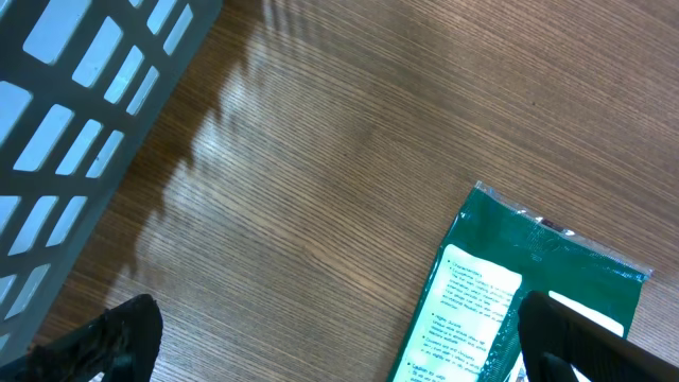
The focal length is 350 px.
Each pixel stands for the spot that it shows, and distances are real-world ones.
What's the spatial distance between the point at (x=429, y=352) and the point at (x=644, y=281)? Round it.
As the crow flies, the point at (x=429, y=352) to the point at (x=644, y=281) is 17 centimetres.
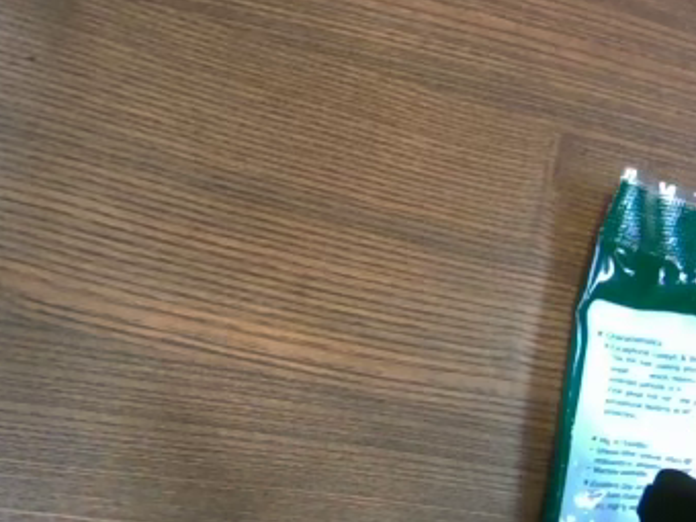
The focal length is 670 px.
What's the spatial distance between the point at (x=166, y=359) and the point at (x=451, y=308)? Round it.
As the crow flies, the point at (x=166, y=359) to the point at (x=451, y=308) is 10 centimetres.
